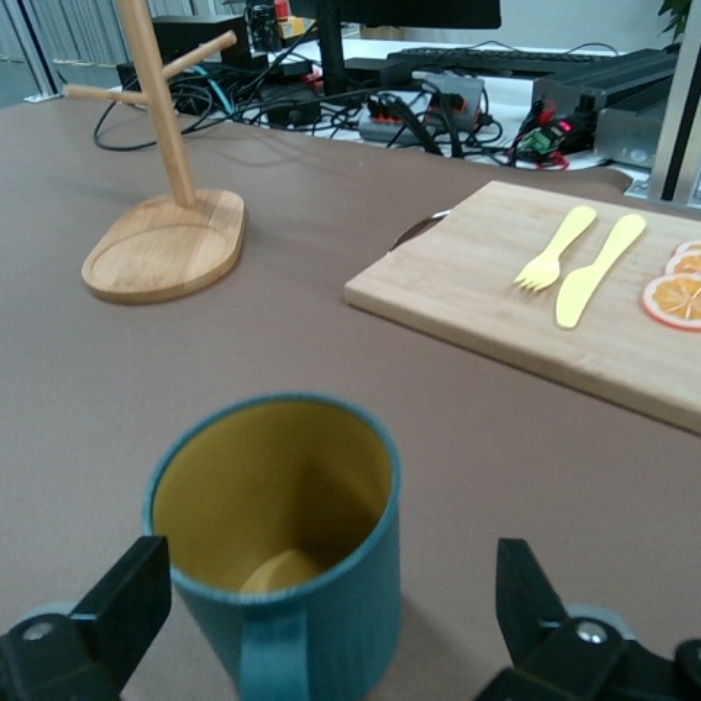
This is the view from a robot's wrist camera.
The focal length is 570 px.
on the wrist cam picture how far up or down is the light wooden mug tree at (174,244) from where the fingers aim
Up by 13.4 centimetres
Along the gripper's pointing direction, how far is the fingertip plane from the cup at (273,500)?
Around 7.7 centimetres
sideways offset the light wooden mug tree at (174,244) vs gripper
Left by 17.0 centimetres
Left or right: where is the cup at (273,500) relative to the jaws?
Left
Report the distance the light wooden mug tree at (174,244) lies ahead of the fingertips along the gripper's heading.
Around 37.3 centimetres
